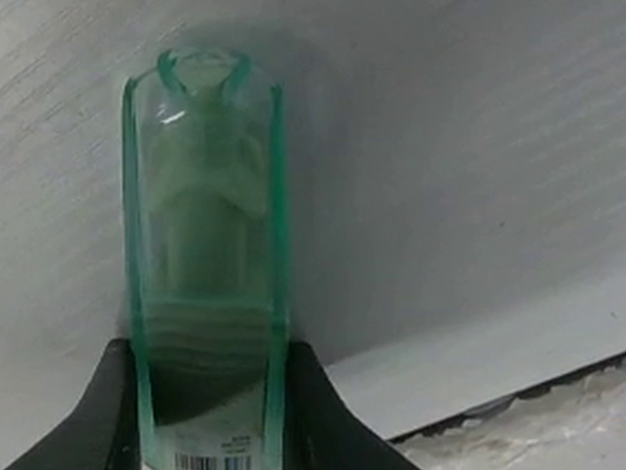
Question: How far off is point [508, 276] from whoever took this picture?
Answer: about 5 inches

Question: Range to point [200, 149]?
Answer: about 4 inches

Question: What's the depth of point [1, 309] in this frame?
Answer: about 6 inches

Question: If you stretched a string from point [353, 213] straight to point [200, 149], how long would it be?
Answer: about 1 inch

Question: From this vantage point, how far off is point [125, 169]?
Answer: about 5 inches

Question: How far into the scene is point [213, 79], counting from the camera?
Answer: about 4 inches

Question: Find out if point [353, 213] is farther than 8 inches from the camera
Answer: no

